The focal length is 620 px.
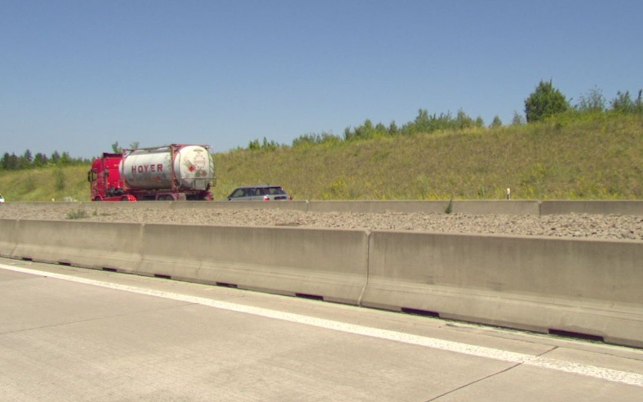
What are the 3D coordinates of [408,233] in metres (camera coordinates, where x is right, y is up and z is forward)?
(1.14, -0.41, 8.07)

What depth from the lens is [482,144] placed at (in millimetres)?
39440

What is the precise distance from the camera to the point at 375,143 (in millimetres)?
47303

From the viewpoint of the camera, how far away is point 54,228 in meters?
15.4

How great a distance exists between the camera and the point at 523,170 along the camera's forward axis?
34366 mm

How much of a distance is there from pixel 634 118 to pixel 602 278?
104 feet

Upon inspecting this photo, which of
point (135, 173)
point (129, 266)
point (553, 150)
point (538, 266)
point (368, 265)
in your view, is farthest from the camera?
point (135, 173)

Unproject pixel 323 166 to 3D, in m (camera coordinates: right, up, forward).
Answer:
(0.22, 2.57, 47.52)

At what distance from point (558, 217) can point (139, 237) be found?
8114 millimetres

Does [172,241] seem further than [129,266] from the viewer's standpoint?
No

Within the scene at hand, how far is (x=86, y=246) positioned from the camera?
14.3m

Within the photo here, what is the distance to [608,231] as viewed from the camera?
7478mm

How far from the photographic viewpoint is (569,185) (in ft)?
103

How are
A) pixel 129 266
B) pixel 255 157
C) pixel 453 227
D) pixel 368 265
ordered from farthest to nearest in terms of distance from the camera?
pixel 255 157 > pixel 129 266 > pixel 453 227 > pixel 368 265

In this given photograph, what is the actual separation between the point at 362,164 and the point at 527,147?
12577mm

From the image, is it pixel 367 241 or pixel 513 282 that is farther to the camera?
pixel 367 241

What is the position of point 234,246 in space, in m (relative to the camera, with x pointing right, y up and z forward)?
(-1.46, -0.73, 10.66)

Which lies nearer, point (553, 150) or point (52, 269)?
point (52, 269)

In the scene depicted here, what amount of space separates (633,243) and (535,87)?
3925 cm

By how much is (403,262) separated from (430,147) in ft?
115

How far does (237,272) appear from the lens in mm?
10427

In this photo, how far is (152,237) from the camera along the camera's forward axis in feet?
41.0

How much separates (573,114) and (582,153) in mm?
6261
